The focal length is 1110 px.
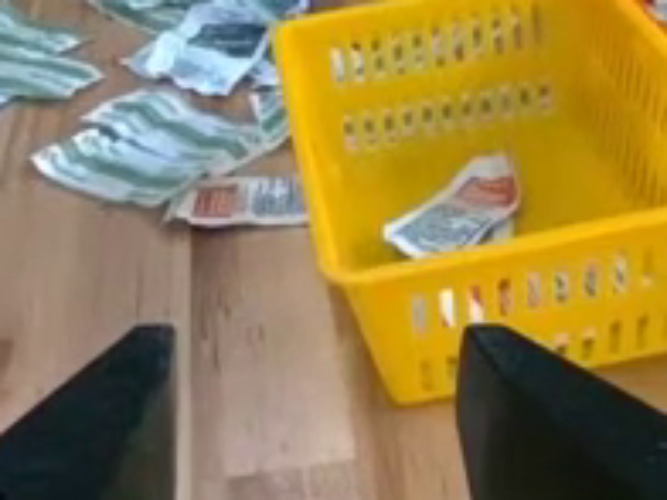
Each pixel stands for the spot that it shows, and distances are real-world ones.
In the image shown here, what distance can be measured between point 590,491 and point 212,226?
1.014 feet

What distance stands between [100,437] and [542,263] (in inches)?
7.87

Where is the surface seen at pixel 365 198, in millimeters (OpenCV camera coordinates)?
(10, -18, 387)

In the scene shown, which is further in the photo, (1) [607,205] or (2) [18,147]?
(2) [18,147]

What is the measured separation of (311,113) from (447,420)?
0.12m

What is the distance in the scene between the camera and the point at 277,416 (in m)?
0.30

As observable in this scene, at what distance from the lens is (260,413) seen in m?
0.31

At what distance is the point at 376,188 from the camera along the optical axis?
0.39 metres

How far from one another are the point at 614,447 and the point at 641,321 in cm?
21.6

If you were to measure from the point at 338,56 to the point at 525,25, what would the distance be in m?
0.07

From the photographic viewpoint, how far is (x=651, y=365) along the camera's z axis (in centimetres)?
30.3

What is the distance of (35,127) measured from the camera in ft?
1.52

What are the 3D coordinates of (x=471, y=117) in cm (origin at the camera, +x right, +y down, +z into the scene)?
(4.8, -4.8, 39.9)

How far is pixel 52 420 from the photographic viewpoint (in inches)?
3.23

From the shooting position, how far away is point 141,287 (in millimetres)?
361

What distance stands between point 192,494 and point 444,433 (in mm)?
67

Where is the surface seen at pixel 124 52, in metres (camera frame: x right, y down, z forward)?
(-0.100, -0.093, 0.513)

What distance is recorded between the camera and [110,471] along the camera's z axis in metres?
0.07

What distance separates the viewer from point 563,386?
9.2 centimetres
